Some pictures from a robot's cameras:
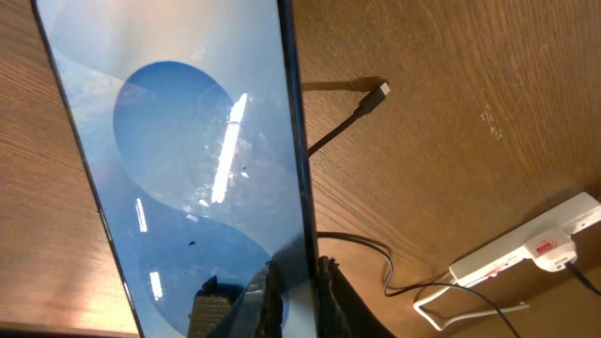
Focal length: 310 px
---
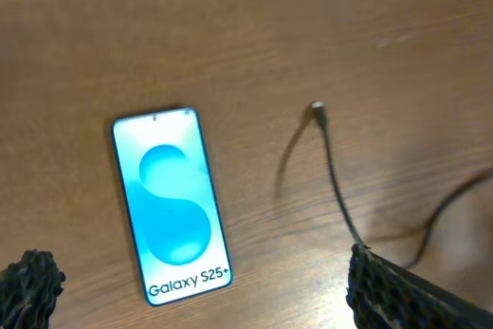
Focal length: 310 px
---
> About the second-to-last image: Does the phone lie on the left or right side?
left
